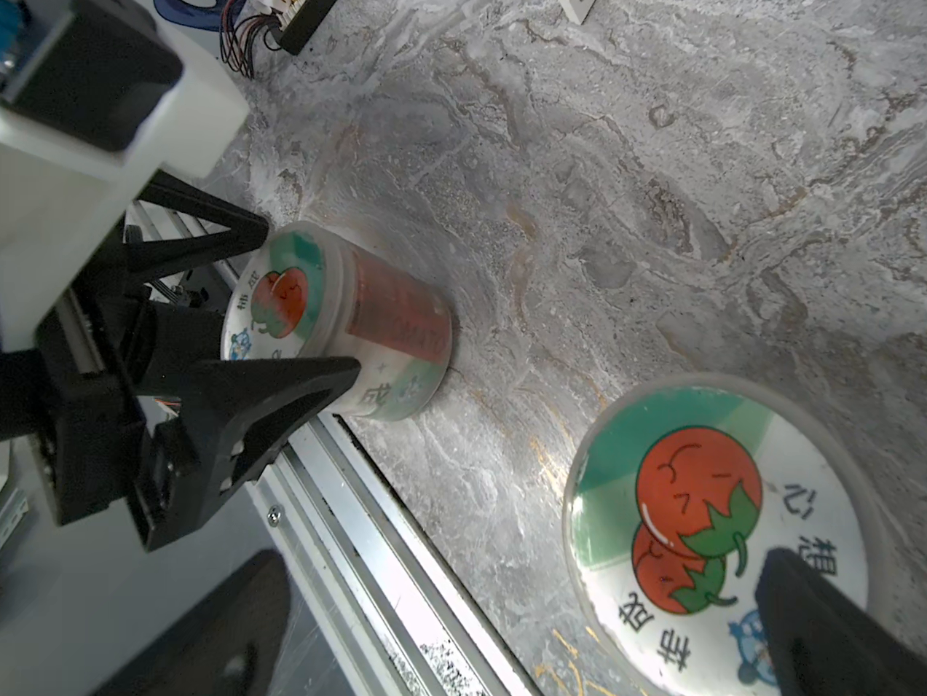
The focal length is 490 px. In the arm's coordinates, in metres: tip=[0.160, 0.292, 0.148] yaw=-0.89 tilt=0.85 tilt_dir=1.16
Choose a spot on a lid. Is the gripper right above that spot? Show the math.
Lid: at (704, 482)
Spot straight below the gripper: (619, 535)
Offset right in the picture ≈ 0.025 m
Offset up in the picture ≈ 0.015 m
Picture right, in the arm's axes = (cos(yaw), sin(yaw)) = (cos(-0.89), sin(-0.89)) = (0.629, -0.777)
Picture up, in the arm's axes = (-sin(yaw), cos(yaw)) = (0.777, 0.629)
Move = offset right * picture right + offset up * picture up = 0.025 * (0.629, -0.777) + 0.015 * (0.777, 0.629) = (0.027, -0.010) m
Target = tip + move = (0.160, 0.292) + (0.027, -0.010) = (0.187, 0.282) m
Distance to move = sqrt(0.027^2 + (-0.010)^2) = 0.029 m
Lined up (within 0.02 m)? 0.029 >= 0.02, so no
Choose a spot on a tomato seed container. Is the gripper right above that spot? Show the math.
Tomato seed container: at (320, 299)
Spot straight below the gripper: (619, 535)
Offset right in the picture ≈ -0.126 m
Offset up in the picture ≈ 0.078 m
Picture right, in the arm's axes = (cos(yaw), sin(yaw)) = (cos(-0.89), sin(-0.89)) = (0.629, -0.777)
Picture up, in the arm's axes = (-sin(yaw), cos(yaw)) = (0.777, 0.629)
Move = offset right * picture right + offset up * picture up = -0.126 * (0.629, -0.777) + 0.078 * (0.777, 0.629) = (-0.019, 0.147) m
Target = tip + move = (0.160, 0.292) + (-0.019, 0.147) = (0.141, 0.439) m
Distance to move = sqrt((-0.019)^2 + 0.147^2) = 0.148 m
Lined up (within 0.02 m)? 0.148 >= 0.02, so no
